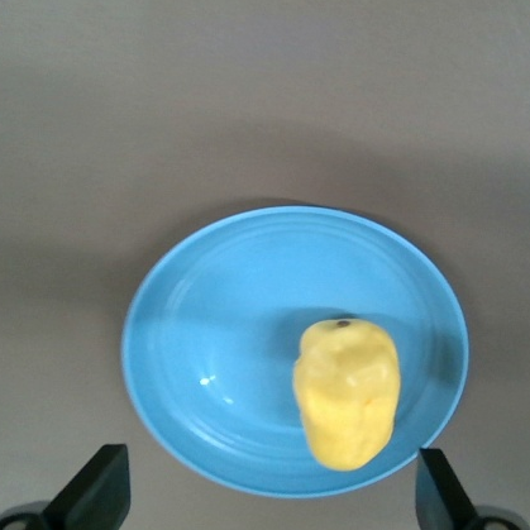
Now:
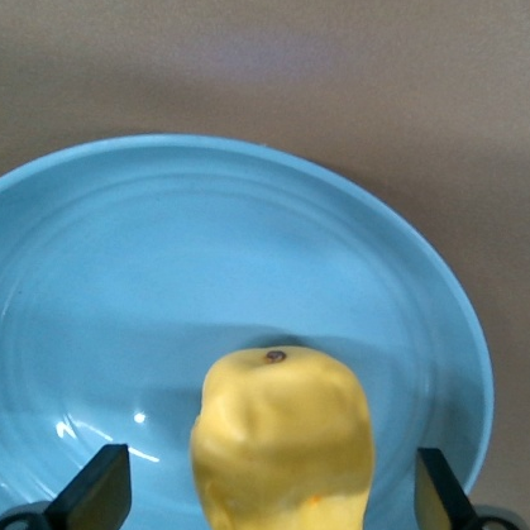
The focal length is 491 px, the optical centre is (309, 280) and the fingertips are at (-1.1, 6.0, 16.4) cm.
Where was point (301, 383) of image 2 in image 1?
[360, 337]
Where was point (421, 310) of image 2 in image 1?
[425, 296]
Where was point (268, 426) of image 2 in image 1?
[344, 360]
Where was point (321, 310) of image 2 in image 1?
[365, 297]
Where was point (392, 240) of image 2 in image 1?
[407, 257]
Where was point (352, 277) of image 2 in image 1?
[383, 277]
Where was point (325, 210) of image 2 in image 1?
[368, 239]
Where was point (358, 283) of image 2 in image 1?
[387, 281]
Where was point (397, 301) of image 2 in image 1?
[410, 291]
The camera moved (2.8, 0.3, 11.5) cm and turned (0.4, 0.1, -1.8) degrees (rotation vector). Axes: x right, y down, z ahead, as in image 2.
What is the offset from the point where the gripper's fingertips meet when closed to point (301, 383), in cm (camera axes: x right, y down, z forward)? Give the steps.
Same point in image 1: (360, 337)
Lens distortion: small
With the camera's turn undone = (360, 337) rotated by (-0.4, -0.1, 1.8) degrees = (357, 342)
Parallax in x = 357 − 301 = 56 px
Pixels from centre = 357 − 309 = 48 px
Depth = (focal length × move right − pixels from centre × move ahead) ÷ parallax = (491 × 2.8 − 48 × 11.5) ÷ 56 = (1374.8 − 552) ÷ 56 = 822.8 ÷ 56 = 14.7 cm
Right of the camera = (x − centre x) × depth ÷ focal length = (301 − 309) × 14.7 ÷ 491 = -0.2 cm
Down from the camera = (y − centre y) × depth ÷ focal length = (383 − 280) × 14.7 ÷ 491 = 3.1 cm
From the fingertips = (right, down, depth) − fingertips = (-0.2, 3.1, 14.7) − (-1.1, 6.0, 16.4) = (0.9, -2.9, -1.7) cm
Is that point where the fingertips would close? no
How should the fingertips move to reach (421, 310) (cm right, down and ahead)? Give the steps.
Same point in image 1: (425, 296)
Lens distortion: small
With the camera's turn undone = (425, 296) rotated by (-0.4, -0.1, 1.8) degrees = (424, 303)
Parallax in y = 303 − 310 = -7 px, too small to triangulate
Depth by eye ≈ 16.3 cm
Right of the camera = (x − centre x) × depth ÷ focal length = (421 − 309) × 16.3 ÷ 491 = 3.7 cm
Down from the camera = (y − centre y) × depth ÷ focal length = (310 − 280) × 16.3 ÷ 491 = 1.0 cm
From the fingertips = (right, down, depth) − fingertips = (3.7, 1.0, 16.3) − (-1.1, 6.0, 16.4) = (4.8, -5.0, -0.1) cm
Is that point where the fingertips would close? no
